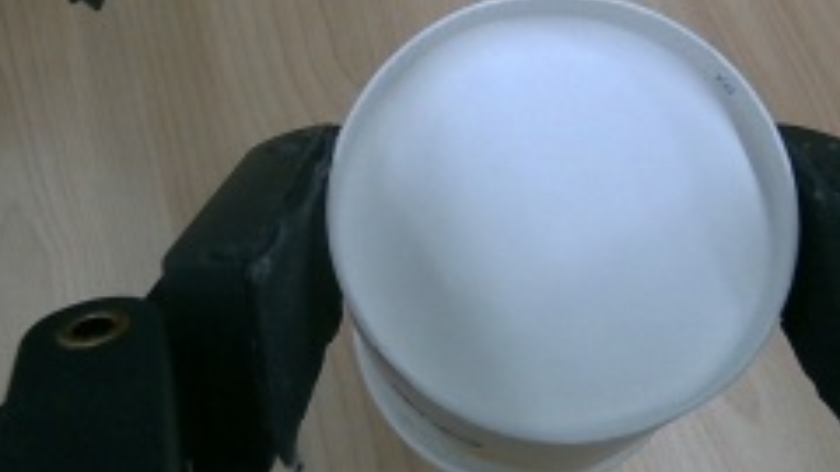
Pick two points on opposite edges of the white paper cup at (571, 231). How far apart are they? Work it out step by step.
Actual span ~ 5.2 cm
Edges: (344, 287), (793, 178)
Apparent span = sqrt((793 - 344)**2 + (287 - 178)**2) = 462 px
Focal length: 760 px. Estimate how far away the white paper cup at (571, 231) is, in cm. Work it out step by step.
Distance from the camera = focal length * actual span / apparent span = 760 * 5.2 / 462 = 8.6 cm
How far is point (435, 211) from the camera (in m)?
0.087
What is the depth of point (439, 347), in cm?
8.1
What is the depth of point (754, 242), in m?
0.086
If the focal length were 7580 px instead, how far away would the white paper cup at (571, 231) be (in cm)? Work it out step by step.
Distance from the camera = focal length * actual span / apparent span = 7580 * 5.2 / 462 = 85.3 cm
